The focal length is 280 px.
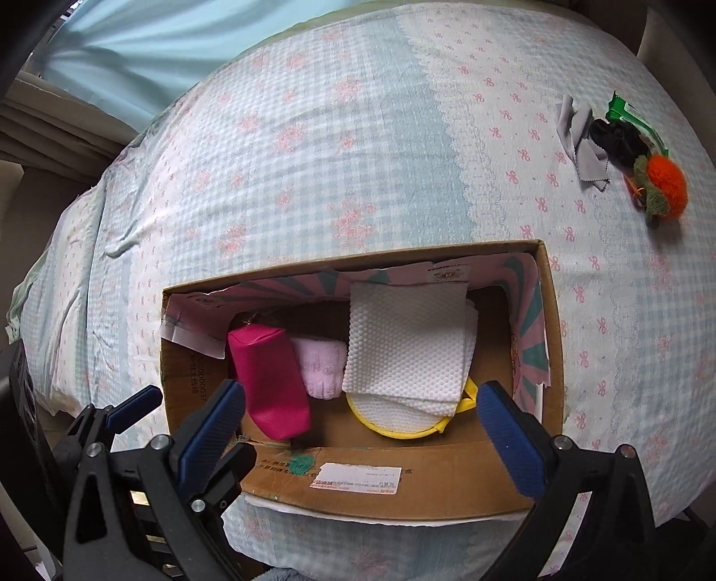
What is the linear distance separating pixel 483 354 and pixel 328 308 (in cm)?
15.0

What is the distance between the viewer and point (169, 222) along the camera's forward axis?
38.1 cm

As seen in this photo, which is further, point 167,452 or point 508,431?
point 508,431

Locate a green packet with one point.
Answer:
(626, 111)

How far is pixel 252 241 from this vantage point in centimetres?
31.2

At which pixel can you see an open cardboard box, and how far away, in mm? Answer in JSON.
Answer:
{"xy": [358, 485], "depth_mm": 170}

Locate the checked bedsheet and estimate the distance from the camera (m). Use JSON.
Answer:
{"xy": [358, 133], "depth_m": 0.282}

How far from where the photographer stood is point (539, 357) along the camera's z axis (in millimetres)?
141

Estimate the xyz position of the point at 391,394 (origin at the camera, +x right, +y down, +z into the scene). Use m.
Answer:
(0.027, 0.073, 0.216)

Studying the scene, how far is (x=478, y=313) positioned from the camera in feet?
0.725

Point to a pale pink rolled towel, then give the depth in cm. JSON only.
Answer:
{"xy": [322, 366], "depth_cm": 22.5}

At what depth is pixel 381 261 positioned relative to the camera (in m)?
0.164

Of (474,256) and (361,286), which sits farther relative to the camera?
(361,286)

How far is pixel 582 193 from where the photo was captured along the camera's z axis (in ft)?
0.647

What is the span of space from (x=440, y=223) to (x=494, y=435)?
20.4 centimetres

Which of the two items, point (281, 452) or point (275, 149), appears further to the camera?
point (275, 149)

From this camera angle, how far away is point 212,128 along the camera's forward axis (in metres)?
0.380

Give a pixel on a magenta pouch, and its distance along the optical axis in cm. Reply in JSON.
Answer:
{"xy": [269, 379], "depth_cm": 20.7}

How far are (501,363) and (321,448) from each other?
0.596 ft

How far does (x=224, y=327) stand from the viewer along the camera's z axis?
285mm

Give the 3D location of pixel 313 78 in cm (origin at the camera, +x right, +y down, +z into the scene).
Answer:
(-7.1, -35.5, 31.6)

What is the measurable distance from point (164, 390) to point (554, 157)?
1.532ft

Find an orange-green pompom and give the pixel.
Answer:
(665, 185)
